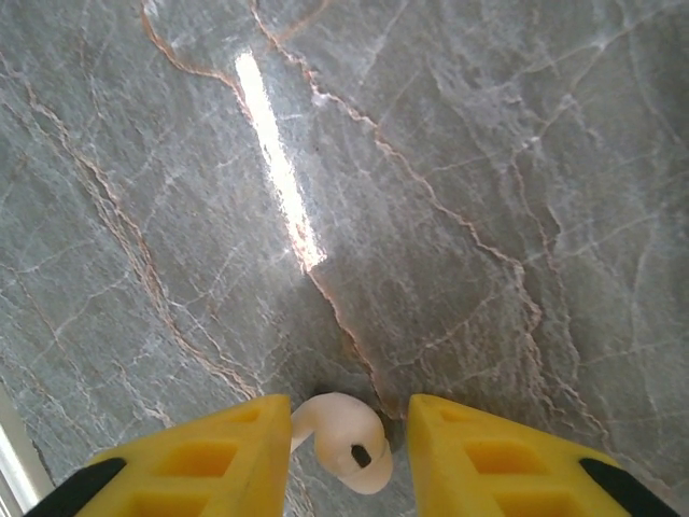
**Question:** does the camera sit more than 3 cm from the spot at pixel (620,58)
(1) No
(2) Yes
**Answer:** (2) Yes

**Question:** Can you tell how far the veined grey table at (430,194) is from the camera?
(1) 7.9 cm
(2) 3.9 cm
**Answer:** (1) 7.9 cm

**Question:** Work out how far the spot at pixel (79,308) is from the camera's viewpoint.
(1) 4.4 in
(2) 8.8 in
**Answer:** (1) 4.4 in

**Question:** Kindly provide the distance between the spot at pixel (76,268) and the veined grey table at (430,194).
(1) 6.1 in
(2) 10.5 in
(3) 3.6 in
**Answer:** (3) 3.6 in

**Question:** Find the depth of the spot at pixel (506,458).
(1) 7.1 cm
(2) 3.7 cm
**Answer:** (1) 7.1 cm

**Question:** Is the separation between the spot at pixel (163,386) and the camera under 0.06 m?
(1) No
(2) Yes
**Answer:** (1) No

